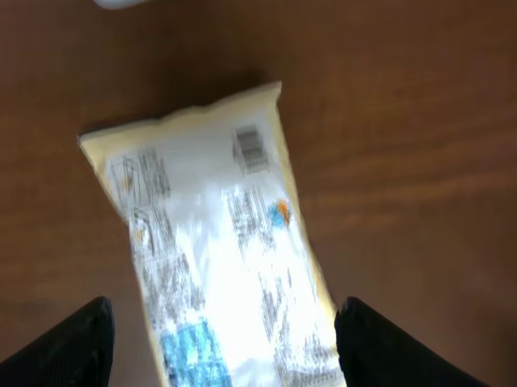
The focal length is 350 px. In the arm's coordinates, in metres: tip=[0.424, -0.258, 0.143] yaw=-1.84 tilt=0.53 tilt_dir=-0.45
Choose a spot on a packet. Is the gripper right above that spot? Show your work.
Packet: pixel (193, 171)
Spot straight below the gripper: (201, 263)
Gap right in the picture ≈ -0.006 m
Gap up in the picture ≈ 0.054 m
Picture right, in the arm's axes = (cos(yaw), sin(yaw)) = (cos(-1.84), sin(-1.84)) = (-0.266, -0.964)
Picture up, in the arm's axes = (-sin(yaw), cos(yaw)) = (0.964, -0.266)
Move = gap right × picture right + gap up × picture up = -0.006 × (-0.266, -0.964) + 0.054 × (0.964, -0.266) = (0.054, -0.009) m
New position = tip + move = (0.424, -0.258) + (0.054, -0.009) = (0.478, -0.267) m
Distance to move = √(0.054² + (-0.009)²) = 0.055 m
Lined up (within 0.02 m)? 0.055 ≥ 0.02, so no
